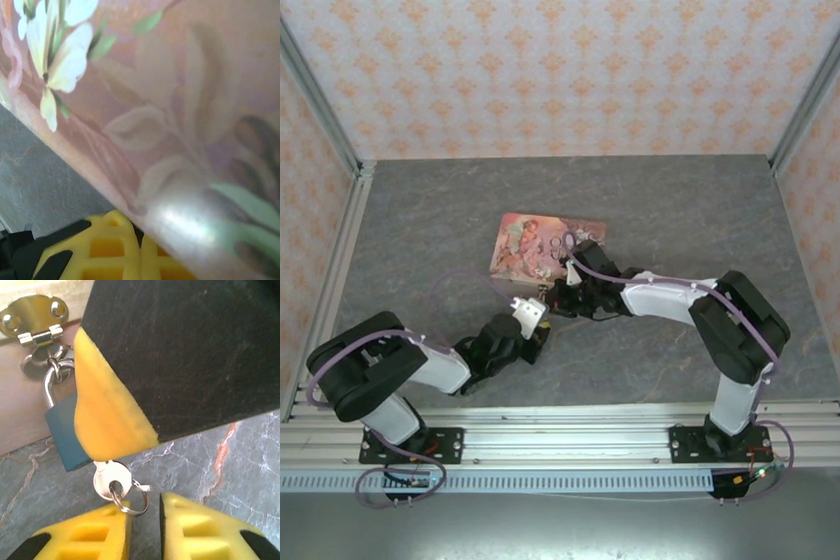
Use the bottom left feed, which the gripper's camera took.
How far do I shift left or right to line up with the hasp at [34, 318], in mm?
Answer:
Roughly 37 millimetres left.
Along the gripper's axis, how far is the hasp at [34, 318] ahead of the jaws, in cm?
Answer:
That'd be 1.4 centimetres.
